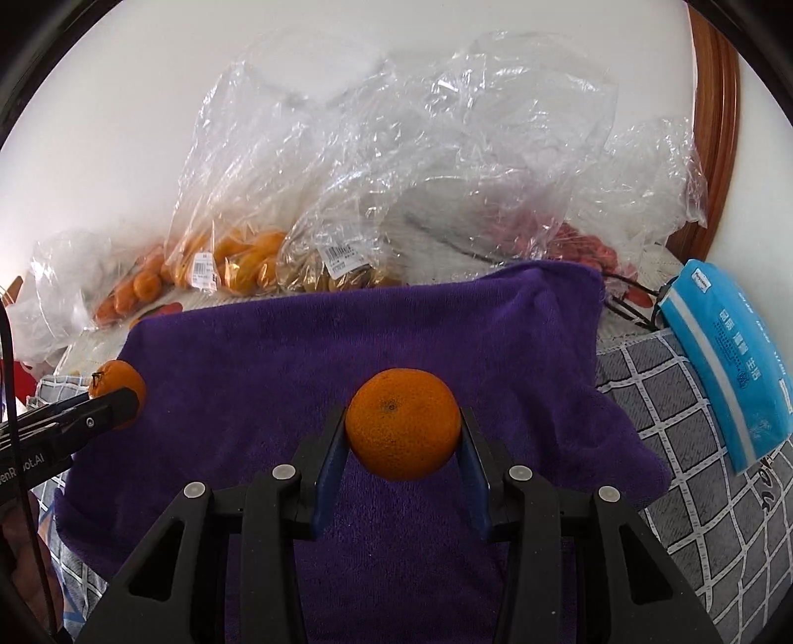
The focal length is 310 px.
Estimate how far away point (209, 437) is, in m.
0.158
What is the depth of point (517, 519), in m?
0.061
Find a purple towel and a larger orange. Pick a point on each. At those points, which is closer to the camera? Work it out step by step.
Purple towel: pixel (241, 381), depth ≈ 18.7 cm
Larger orange: pixel (403, 416), depth ≈ 9.4 cm
Comparison: 9.4 < 18.7
Closer: larger orange
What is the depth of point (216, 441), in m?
0.156
